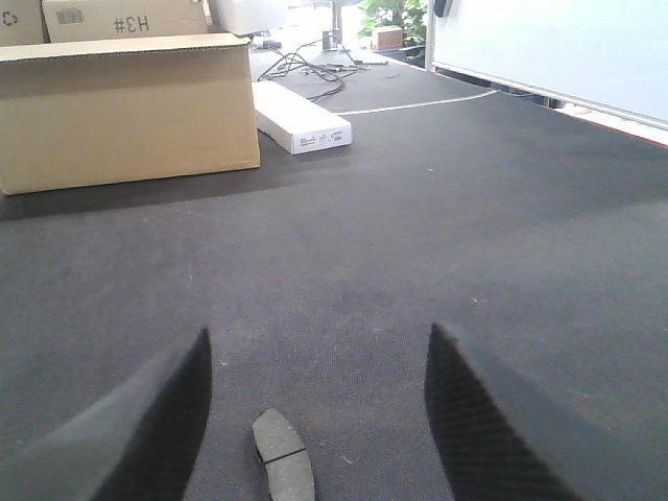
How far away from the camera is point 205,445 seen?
40.3 centimetres

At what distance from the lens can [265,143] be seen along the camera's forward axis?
1130 millimetres

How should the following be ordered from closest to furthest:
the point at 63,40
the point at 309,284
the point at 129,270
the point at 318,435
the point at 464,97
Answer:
the point at 318,435, the point at 309,284, the point at 129,270, the point at 63,40, the point at 464,97

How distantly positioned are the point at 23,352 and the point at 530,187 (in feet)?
2.431

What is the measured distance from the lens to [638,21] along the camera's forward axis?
1.059 metres

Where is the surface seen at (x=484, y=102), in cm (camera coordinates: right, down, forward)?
(41.7, -32.9, 136.2)

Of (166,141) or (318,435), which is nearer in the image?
(318,435)

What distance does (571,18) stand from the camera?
1228mm

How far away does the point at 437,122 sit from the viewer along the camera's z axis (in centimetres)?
122.1

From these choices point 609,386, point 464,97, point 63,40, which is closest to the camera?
point 609,386

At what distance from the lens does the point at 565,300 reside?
55.6cm

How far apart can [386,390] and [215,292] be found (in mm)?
246

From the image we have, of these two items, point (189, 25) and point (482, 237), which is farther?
point (189, 25)

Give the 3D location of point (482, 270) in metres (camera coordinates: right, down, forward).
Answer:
(0.187, 0.051, 0.618)

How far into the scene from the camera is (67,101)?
847mm

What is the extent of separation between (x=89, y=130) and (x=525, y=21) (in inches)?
44.20

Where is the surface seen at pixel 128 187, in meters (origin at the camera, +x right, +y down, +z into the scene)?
(-0.352, -0.073, 0.924)

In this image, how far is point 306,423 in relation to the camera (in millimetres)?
419

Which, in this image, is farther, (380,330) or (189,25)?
(189,25)

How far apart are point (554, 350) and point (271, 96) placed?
3.309 feet

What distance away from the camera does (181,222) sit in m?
0.781

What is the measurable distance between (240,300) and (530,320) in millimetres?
309

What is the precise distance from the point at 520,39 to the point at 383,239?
990 millimetres
